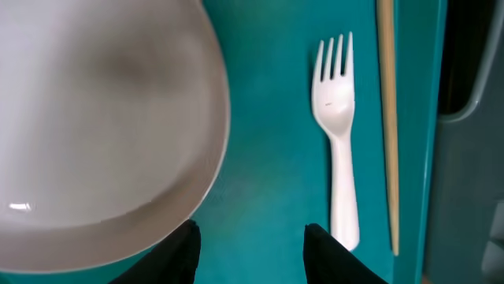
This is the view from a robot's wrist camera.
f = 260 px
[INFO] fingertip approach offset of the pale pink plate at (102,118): 5.4cm
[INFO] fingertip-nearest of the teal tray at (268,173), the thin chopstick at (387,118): The teal tray
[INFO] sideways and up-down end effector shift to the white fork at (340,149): 5.4cm to the right, then 0.0cm up
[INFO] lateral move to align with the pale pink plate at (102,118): 7.7cm to the left
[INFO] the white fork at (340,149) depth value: 15.4cm
